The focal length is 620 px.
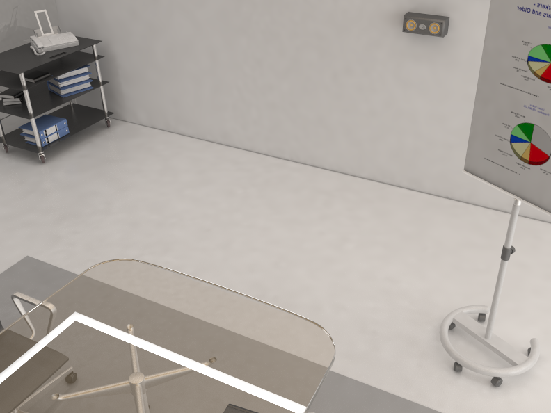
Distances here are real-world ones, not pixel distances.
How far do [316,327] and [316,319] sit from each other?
1.11 metres

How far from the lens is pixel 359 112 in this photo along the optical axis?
494 cm

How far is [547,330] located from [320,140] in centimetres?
243

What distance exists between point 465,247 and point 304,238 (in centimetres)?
115

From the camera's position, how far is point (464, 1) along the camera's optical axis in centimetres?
413

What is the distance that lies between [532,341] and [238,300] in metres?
1.73

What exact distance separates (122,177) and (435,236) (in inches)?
104

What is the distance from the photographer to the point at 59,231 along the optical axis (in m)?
4.64

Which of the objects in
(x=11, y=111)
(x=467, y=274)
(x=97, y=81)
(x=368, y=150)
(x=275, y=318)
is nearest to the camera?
(x=275, y=318)

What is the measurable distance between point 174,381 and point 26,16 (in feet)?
14.8

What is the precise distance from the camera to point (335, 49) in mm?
4776

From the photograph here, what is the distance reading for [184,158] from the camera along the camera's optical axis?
18.3ft

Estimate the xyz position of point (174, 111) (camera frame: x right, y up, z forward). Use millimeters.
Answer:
(-966, 908, 5924)

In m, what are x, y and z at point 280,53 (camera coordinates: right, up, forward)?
(0.04, 1.25, 5.05)

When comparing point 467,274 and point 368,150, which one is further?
point 368,150

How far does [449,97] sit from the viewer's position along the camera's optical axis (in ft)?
14.8

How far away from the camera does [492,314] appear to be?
10.9 ft

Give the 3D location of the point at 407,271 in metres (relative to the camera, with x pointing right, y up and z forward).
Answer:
(0.89, -0.44, 4.13)

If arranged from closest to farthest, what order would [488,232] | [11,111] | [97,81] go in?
1. [488,232]
2. [11,111]
3. [97,81]

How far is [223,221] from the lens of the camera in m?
4.71

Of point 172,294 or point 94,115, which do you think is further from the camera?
point 94,115

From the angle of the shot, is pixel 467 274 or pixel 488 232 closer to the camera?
pixel 467 274

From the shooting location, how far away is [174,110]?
5.92m
